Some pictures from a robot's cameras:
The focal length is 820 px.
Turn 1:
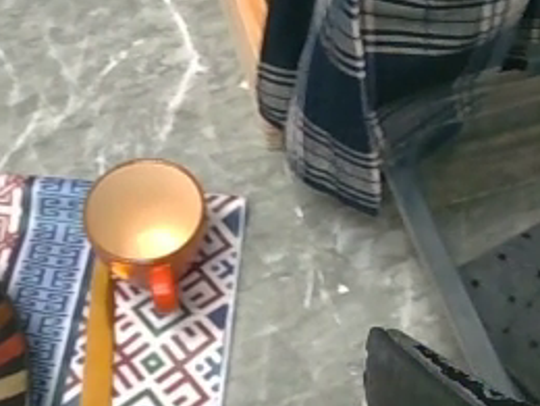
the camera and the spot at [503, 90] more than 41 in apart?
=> No
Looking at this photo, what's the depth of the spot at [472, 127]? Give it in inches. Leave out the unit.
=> 20.7
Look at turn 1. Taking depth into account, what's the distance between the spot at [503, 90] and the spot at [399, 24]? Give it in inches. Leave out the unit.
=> 7.5
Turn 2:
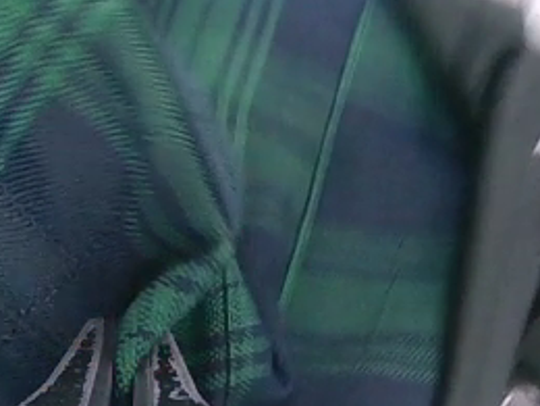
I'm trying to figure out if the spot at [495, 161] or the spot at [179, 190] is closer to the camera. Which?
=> spot at [179, 190]
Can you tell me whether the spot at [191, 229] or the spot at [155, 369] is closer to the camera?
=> spot at [155, 369]
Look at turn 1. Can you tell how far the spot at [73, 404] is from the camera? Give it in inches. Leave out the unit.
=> 16.3
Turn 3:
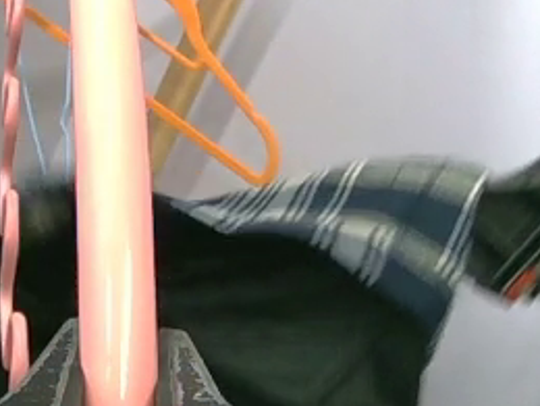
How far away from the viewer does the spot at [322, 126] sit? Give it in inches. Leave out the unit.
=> 40.0
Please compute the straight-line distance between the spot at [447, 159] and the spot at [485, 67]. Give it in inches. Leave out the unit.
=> 4.1
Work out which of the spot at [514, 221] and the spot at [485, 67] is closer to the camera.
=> spot at [514, 221]
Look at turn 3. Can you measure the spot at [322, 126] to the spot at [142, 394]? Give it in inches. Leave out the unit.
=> 36.3
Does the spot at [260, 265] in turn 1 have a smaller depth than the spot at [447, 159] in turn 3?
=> Yes
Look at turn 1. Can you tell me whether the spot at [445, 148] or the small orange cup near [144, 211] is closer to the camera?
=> small orange cup near [144, 211]
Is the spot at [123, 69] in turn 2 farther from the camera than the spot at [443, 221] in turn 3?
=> No
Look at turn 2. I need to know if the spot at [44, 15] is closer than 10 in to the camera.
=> Yes
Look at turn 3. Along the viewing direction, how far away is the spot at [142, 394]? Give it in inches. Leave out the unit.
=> 4.1
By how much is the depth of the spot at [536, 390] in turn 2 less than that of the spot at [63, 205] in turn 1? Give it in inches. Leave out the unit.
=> 6.1
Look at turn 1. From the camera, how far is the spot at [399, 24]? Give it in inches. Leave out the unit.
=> 13.9
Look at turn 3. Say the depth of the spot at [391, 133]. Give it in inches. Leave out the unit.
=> 38.1
